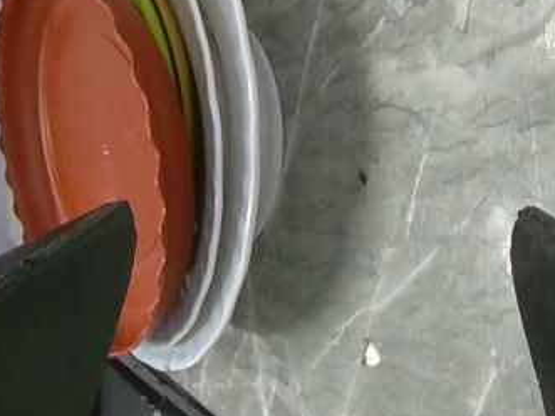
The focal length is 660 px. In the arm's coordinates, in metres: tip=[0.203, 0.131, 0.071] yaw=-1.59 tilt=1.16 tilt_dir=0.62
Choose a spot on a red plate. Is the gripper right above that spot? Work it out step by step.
Red plate: at (88, 103)
Where the gripper would land: (514, 196)
Gap right in the picture: about -0.193 m
Gap up in the picture: about 0.027 m
Picture right, in the arm's axes = (cos(yaw), sin(yaw)) = (cos(-1.59), sin(-1.59)) = (-0.019, -1.000)
Picture up, in the arm's axes = (-sin(yaw), cos(yaw)) = (1.000, -0.019)
Move = gap right * picture right + gap up * picture up = -0.193 * (-0.019, -1.000) + 0.027 * (1.000, -0.019) = (0.031, 0.192) m
New position = tip + move = (0.203, 0.131) + (0.031, 0.192) = (0.234, 0.323) m
Distance to move = sqrt(0.031^2 + 0.192^2) = 0.194 m
Lined up (within 0.02 m)? 0.194 >= 0.02, so no
